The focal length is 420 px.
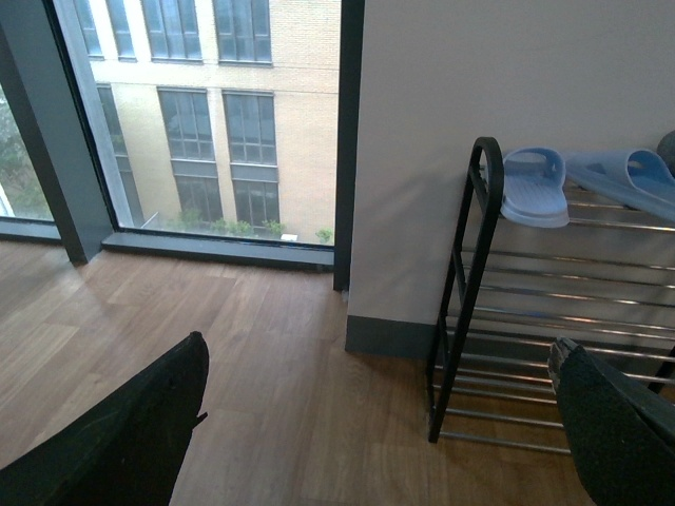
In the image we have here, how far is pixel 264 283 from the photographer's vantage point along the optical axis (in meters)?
1.248

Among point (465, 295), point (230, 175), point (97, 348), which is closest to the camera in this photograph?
point (465, 295)

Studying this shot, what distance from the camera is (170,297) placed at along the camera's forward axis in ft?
3.910

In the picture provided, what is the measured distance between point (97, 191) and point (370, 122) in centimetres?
108.2

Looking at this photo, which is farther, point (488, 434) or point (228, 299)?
point (228, 299)

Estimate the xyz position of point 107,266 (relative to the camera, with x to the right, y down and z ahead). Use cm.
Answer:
(-73.0, 2.9, 132.6)

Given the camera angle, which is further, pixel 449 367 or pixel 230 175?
pixel 230 175

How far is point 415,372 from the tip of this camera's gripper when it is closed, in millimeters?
894

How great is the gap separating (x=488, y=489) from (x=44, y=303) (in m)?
1.209

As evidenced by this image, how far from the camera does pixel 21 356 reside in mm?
1008

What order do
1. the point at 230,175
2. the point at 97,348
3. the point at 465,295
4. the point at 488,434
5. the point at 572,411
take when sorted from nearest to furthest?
the point at 572,411, the point at 465,295, the point at 488,434, the point at 97,348, the point at 230,175

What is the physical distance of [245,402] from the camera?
892 mm

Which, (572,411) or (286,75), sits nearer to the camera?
(572,411)

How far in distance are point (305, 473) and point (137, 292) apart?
2.455 ft

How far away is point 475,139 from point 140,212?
1158 mm

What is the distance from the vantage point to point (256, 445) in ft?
2.652

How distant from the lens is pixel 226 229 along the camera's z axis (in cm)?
137.3

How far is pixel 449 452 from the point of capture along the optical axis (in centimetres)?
78.6

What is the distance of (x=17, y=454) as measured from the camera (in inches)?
31.50

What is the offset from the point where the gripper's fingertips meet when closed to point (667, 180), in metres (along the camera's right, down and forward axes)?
(0.410, -0.118, 0.426)

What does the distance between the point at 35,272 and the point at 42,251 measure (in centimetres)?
12.7

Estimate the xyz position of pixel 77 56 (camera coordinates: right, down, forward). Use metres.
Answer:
(-0.723, -0.559, 1.159)

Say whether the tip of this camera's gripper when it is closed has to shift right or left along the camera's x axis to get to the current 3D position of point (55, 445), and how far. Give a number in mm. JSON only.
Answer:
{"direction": "left", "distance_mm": 52}

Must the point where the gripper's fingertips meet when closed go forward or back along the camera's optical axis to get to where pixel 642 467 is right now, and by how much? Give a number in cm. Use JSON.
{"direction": "back", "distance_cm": 3.1}

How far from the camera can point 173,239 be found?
1.417m

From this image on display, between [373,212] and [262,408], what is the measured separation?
18.41 inches

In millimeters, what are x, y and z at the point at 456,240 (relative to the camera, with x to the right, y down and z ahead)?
(208, -28, 736)
